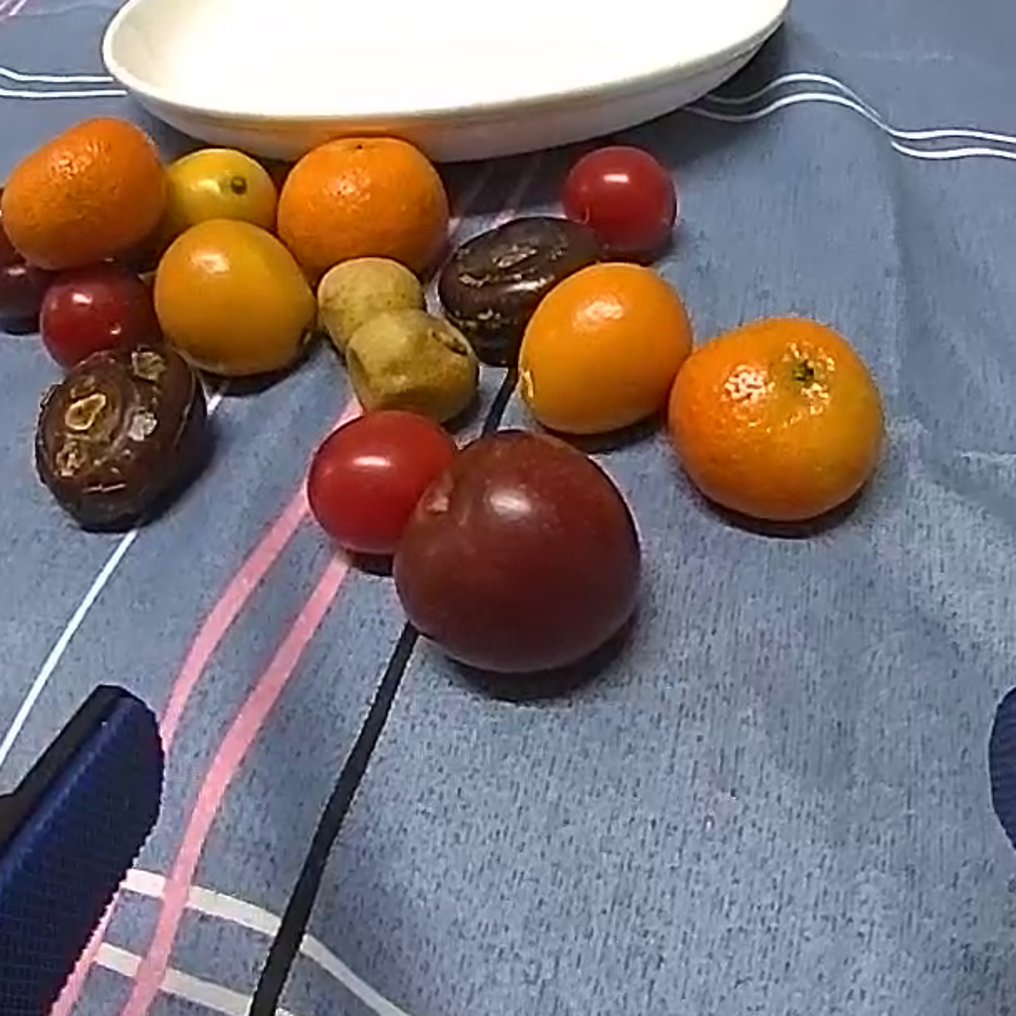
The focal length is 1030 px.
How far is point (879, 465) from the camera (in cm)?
21.7
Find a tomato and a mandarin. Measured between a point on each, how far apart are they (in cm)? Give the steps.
Tomato: pixel (380, 480), depth ≈ 19.3 cm
Mandarin: pixel (772, 420), depth ≈ 19.4 cm
Offset across the image ≈ 7.6 cm
Depth offset = 19.4 − 19.3 = 0.1 cm
Distance = √(offset across the image² + depth offset²) = √(7.6² + 0.1²) = 7.6 cm
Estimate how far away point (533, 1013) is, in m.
0.134
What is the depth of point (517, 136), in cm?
28.6
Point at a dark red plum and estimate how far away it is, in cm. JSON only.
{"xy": [515, 552], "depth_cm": 16.3}
